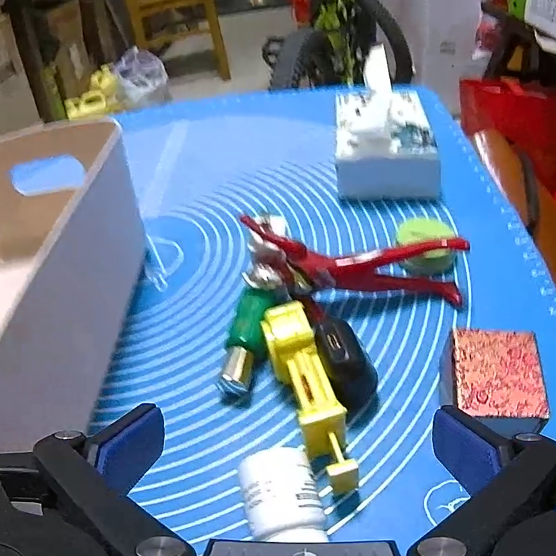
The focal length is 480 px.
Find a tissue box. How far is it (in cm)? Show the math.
Position in the image: (390, 159)
Endpoints: (335, 146), (435, 145)
Span in the image = sqrt((435 - 335)^2 + (146 - 145)^2) = 100 px
Physical span ≈ 8.7 cm
Distance = focal length * physical span / span in the image = 480 * 8.7 / 100 = 41.8 cm
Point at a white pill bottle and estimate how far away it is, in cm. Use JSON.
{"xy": [277, 479], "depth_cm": 21.5}
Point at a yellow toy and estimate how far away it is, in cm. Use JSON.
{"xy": [288, 332], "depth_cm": 27.1}
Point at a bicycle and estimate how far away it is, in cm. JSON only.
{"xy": [345, 41], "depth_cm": 90.2}
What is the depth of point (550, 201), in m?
0.689
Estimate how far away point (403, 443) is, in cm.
26.3
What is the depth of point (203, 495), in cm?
24.9
